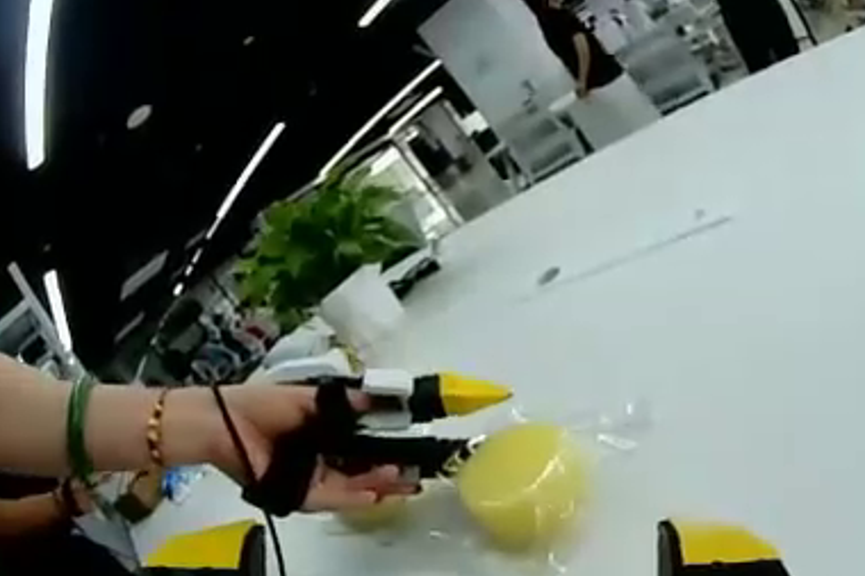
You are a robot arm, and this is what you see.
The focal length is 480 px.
With an aperture of 4 cm, is the gripper too narrow for the yellow silicone block seen at x=526, y=483? Answer yes or no.
Answer: Yes
For the yellow silicone block seen at x=526, y=483, the stationary target, which direction must the potted green plant be moved horizontally in the image?
Answer: Right
The potted green plant stays put while the yellow silicone block seen at x=526, y=483 is moved to it. Is that move closer to the camera or farther from the camera?
Answer: Farther
For the yellow silicone block seen at x=526, y=483, the stationary target, which direction must the white pot seen at x=363, y=313 be moved horizontally in the image?
Answer: Right
The yellow silicone block seen at x=526, y=483 is fixed in place. Closer to the camera or farther from it: which way does the white pot seen at x=363, y=313 have to go to reach it?
Answer: Closer
